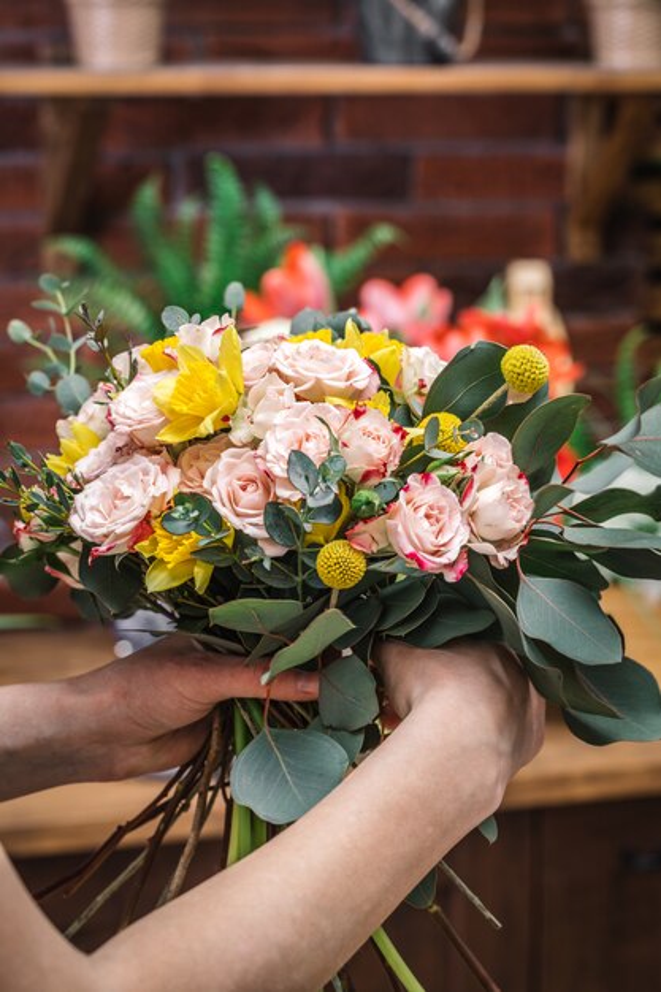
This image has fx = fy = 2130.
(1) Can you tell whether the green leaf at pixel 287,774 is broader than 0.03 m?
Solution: yes
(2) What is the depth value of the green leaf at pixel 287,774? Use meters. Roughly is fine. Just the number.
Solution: 1.3
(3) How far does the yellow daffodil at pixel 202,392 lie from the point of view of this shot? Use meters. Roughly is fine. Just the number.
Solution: 1.2
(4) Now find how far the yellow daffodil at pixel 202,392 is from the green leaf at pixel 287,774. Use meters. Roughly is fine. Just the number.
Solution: 0.2
